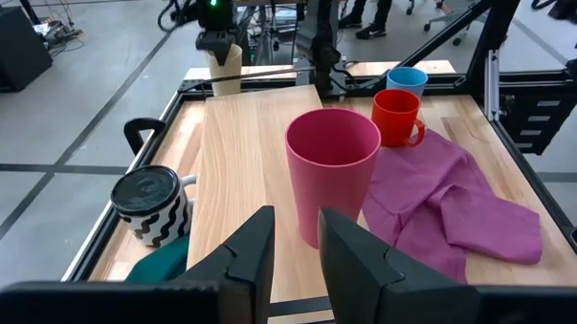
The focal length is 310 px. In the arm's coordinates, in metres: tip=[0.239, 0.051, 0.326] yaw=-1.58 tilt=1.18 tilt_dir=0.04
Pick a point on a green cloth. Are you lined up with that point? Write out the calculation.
Green cloth: pixel (161, 266)
Spot straight below the gripper: below the image
Gap right in the image ≈ -0.192 m
Gap up in the image ≈ 0.152 m
Image right, in the arm's axes = (cos(yaw), sin(yaw)) = (cos(-1.58), sin(-1.58)) = (-0.009, -1.000)
Image up, in the arm's axes = (-sin(yaw), cos(yaw)) = (1.000, -0.009)
Move = gap right × image right + gap up × image up = -0.192 × (-0.009, -1.000) + 0.152 × (1.000, -0.009) = (0.154, 0.191) m
Goal = tip + move = (0.239, 0.051) + (0.154, 0.191) = (0.393, 0.242) m
Distance to move = √(0.154² + 0.191²) = 0.245 m
Lined up (within 0.02 m)? 0.245 ≥ 0.02, so no
